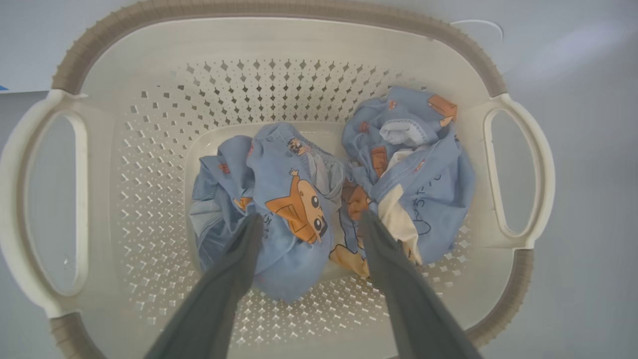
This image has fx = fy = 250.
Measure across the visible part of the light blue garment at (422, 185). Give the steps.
Real span: about 15.6 cm
Opposite edges: (374, 98), (453, 241)
Span in the image = sqrt((453 - 374)^2 + (241 - 98)^2) = 163 px
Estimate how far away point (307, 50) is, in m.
0.19
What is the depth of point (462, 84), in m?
0.20
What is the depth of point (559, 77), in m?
0.37
